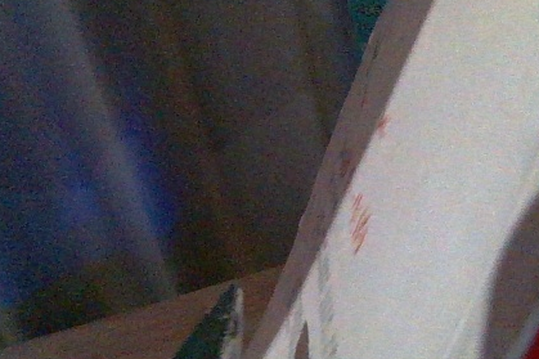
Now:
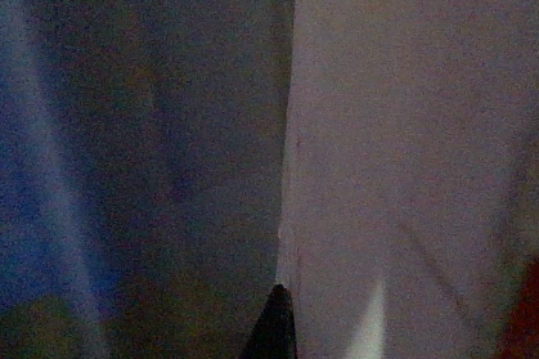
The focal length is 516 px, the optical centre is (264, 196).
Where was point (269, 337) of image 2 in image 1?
on the gripper
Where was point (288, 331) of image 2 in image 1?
on the gripper
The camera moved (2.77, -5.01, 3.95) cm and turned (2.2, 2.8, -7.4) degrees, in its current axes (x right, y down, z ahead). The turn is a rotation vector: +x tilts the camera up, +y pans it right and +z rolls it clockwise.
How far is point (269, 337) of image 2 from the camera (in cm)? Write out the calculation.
Same point in image 1: it moves with the camera, so can't triangulate
Estimated depth: about 7.8 cm
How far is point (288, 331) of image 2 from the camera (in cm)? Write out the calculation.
Same point in image 1: it moves with the camera, so can't triangulate
Estimated depth: about 7.9 cm
